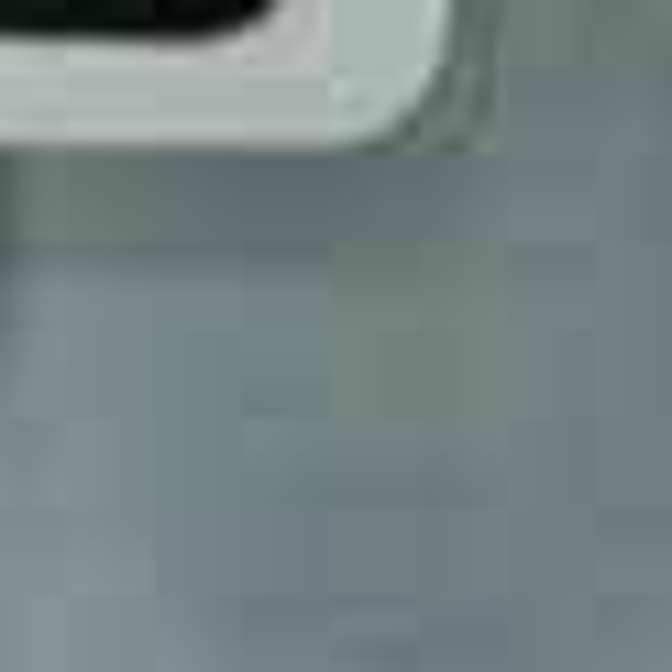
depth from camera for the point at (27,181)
26.7 centimeters, roughly.
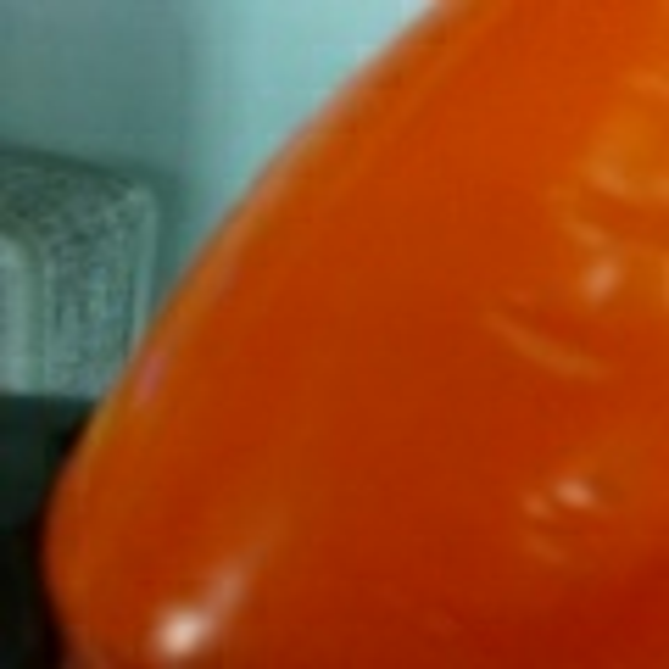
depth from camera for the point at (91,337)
19.8 centimeters, roughly.
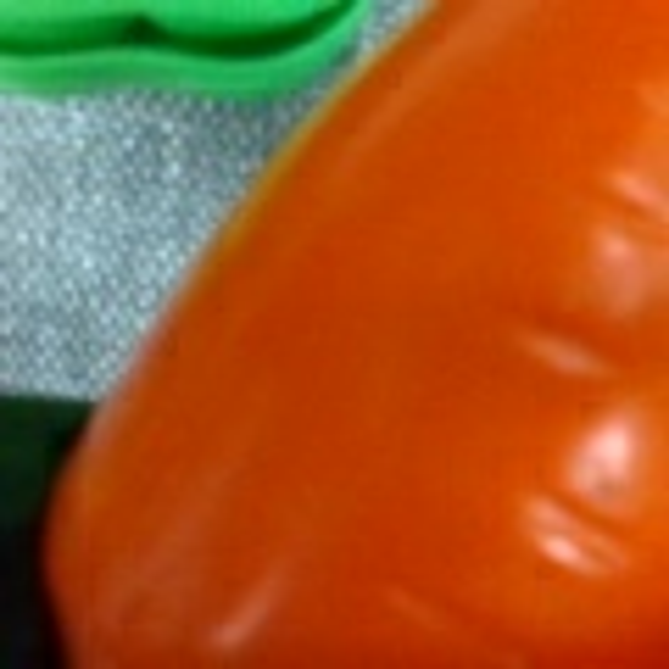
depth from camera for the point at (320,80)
11.4 centimeters, roughly.
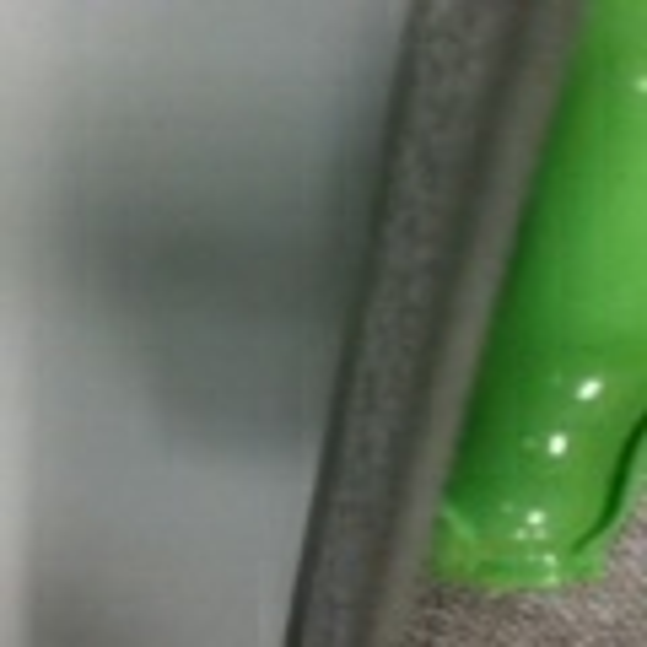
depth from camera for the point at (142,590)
24.4 centimeters, roughly.
